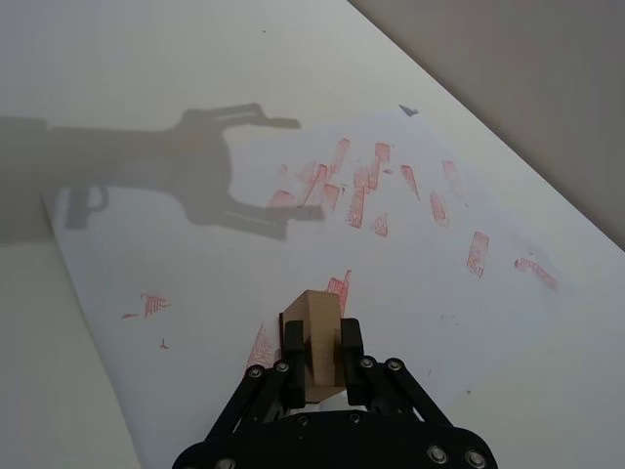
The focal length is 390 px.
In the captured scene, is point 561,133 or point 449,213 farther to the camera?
point 561,133

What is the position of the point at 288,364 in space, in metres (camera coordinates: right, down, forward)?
(-0.010, 0.051, 0.151)

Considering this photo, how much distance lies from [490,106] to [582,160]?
0.099 meters

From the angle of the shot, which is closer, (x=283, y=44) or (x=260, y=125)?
(x=260, y=125)

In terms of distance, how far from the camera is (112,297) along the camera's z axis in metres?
0.202

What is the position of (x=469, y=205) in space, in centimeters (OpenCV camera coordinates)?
(11.1, -2.1, 27.4)

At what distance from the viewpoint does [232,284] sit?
0.213 metres

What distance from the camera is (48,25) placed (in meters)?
0.266

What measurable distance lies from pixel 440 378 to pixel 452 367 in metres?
0.010

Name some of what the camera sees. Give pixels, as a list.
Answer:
- stamp (313, 311)

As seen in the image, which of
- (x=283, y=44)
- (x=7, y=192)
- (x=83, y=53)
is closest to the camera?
(x=7, y=192)

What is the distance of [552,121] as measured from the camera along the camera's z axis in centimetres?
35.0

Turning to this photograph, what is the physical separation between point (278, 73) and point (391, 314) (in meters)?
0.192

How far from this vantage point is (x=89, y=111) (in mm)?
243

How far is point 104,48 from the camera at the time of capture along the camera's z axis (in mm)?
265

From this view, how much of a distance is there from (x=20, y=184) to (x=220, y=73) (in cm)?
14.4

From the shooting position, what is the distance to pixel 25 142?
0.229 m

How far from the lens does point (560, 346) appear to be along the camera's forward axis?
24.5cm
